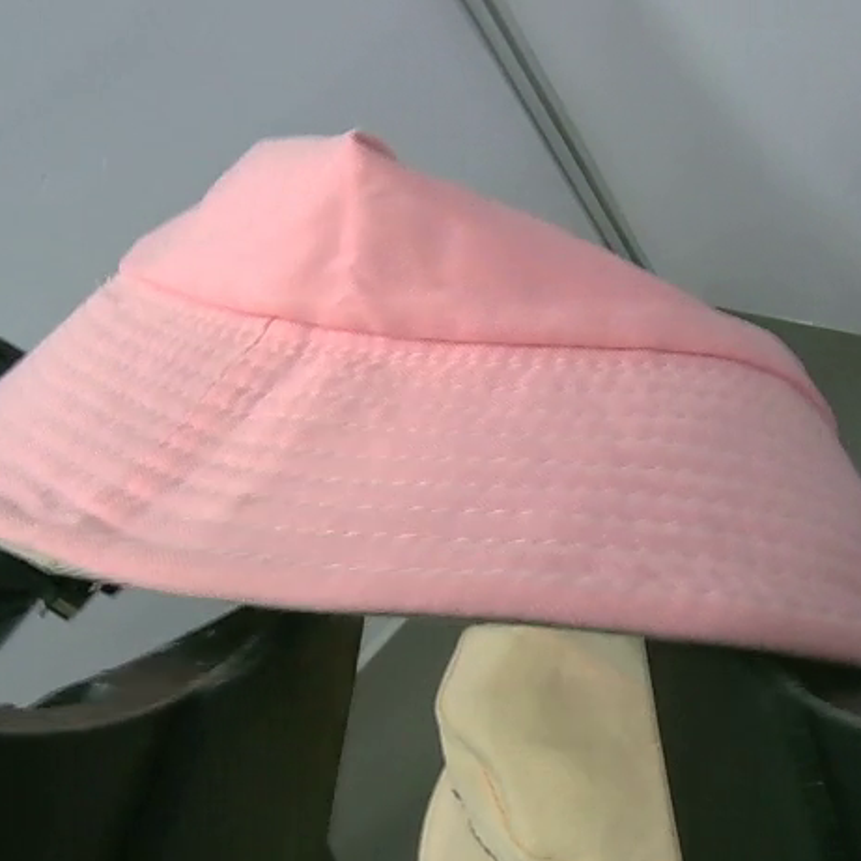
1. Does nudging the cream hat at pixel (548,804) on its right side, as the camera sees it, move it closer or farther, relative to the pink hat at pixel (357,391)?
1. closer
2. farther
1
2. If the pink hat at pixel (357,391) is handed over to where the cream hat at pixel (548,804) sits, which way does it travel in the image, left or right?
1. left
2. right
2
3. Would the cream hat at pixel (548,804) need a longer hook than the pink hat at pixel (357,391) to pull it in to the camera?
1. yes
2. no
1
4. If the camera were focused on the cream hat at pixel (548,804), would switching to the pink hat at pixel (357,391) mean focusing farther away?
1. yes
2. no
2
